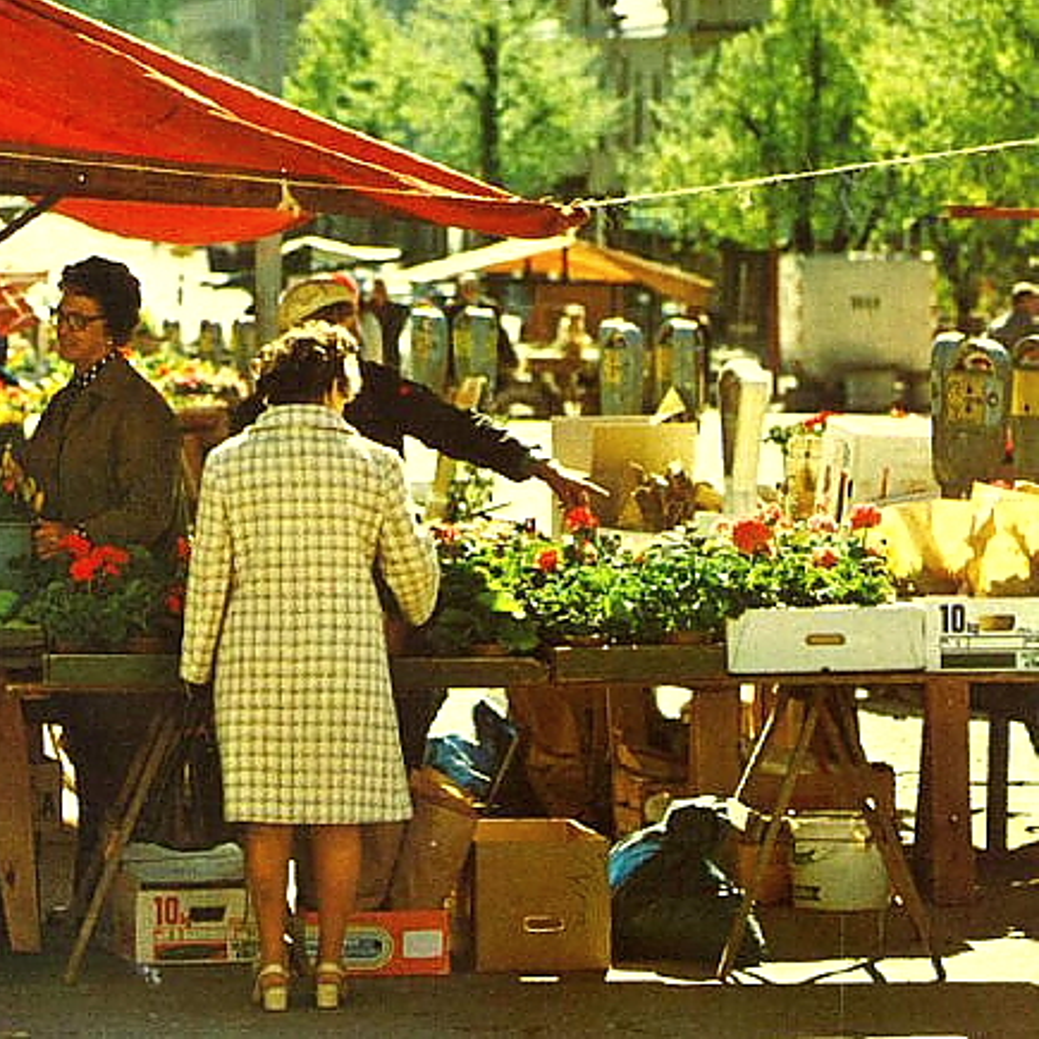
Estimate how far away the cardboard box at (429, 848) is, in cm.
941.4
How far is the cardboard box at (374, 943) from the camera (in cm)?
937.5
